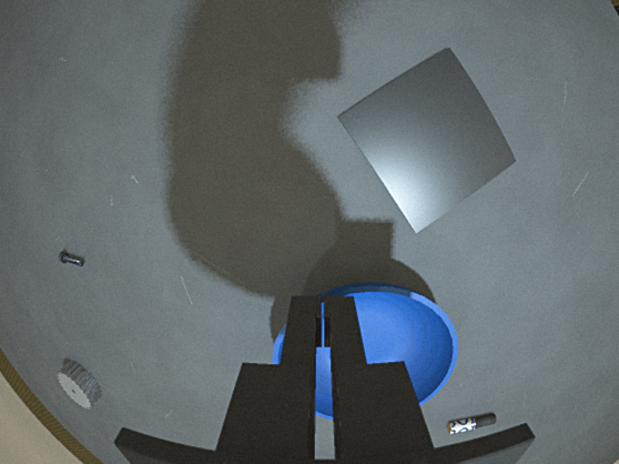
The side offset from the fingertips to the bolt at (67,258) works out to 203 mm to the left.
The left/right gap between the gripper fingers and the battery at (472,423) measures 124 mm to the right.
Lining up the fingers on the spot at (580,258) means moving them 185 mm to the right and 5 mm up.
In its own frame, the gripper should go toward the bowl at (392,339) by 42 mm to the right and 43 mm down.
